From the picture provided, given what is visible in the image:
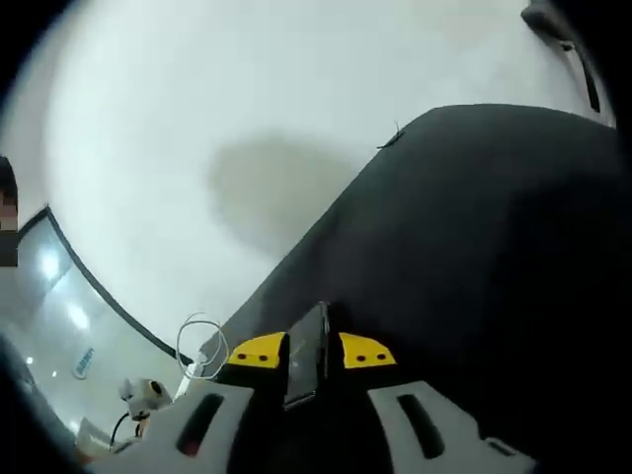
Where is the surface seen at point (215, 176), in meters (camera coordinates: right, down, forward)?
(-0.199, -0.120, 0.369)

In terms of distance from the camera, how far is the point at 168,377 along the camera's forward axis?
0.73m

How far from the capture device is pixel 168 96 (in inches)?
10.95

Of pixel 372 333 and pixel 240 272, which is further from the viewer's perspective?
pixel 240 272

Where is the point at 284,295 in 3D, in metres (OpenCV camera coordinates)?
(-0.045, 0.085, 0.291)

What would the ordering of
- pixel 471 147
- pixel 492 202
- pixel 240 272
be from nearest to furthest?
pixel 492 202 < pixel 471 147 < pixel 240 272

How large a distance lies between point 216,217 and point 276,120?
0.780ft

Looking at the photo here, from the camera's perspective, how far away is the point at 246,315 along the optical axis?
41.7 cm

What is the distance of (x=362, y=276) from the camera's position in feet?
0.52

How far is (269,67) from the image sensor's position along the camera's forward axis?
26.2 cm

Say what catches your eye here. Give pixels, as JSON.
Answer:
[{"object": "phone", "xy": [306, 364]}, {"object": "glass partition", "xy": [49, 296]}]

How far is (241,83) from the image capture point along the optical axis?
27.7cm

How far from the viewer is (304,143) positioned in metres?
0.33

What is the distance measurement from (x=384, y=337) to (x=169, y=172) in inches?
19.39

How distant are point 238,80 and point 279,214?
0.903 feet

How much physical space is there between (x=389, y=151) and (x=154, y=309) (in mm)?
995

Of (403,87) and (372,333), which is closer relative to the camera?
(372,333)

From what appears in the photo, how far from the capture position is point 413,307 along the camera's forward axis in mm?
98
